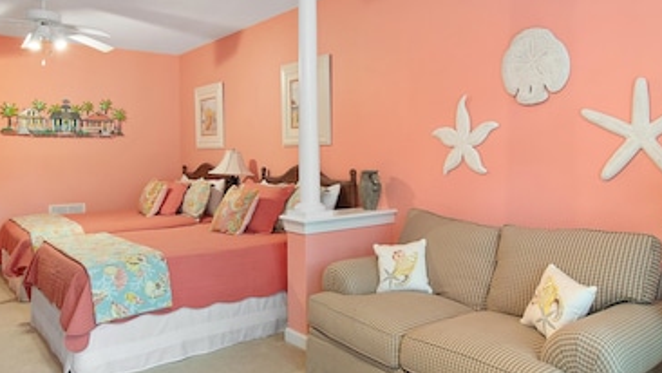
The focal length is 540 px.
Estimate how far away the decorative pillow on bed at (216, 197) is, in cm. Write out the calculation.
Opposite edges: (217, 178), (213, 214)
Actual size ~ 36.5 cm
Size in the image = sqrt((217 - 213)**2 + (214 - 178)**2) = 36 px
Depth = focal length * actual size / size in the image = 540 * 36.5 / 36 = 547.5 cm
